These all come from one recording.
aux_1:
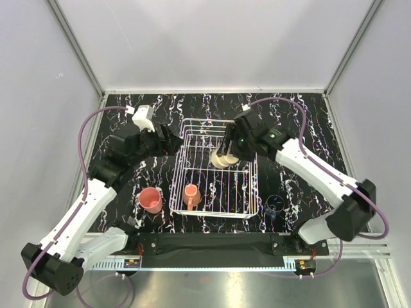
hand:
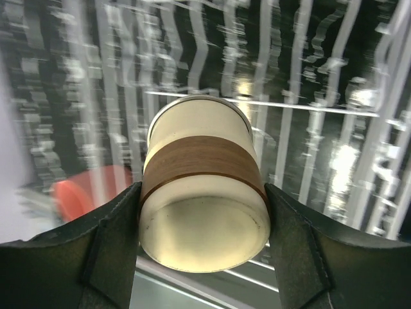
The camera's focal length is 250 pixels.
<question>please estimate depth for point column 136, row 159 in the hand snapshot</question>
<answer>Approximately 42.9 cm.</answer>
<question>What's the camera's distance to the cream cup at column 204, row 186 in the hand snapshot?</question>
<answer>Approximately 10.5 cm.</answer>
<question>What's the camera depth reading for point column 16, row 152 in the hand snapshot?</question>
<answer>Approximately 60.7 cm.</answer>
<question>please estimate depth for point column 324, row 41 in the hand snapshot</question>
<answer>Approximately 25.6 cm.</answer>
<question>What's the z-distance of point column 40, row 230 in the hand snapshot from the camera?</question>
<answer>Approximately 67.7 cm.</answer>
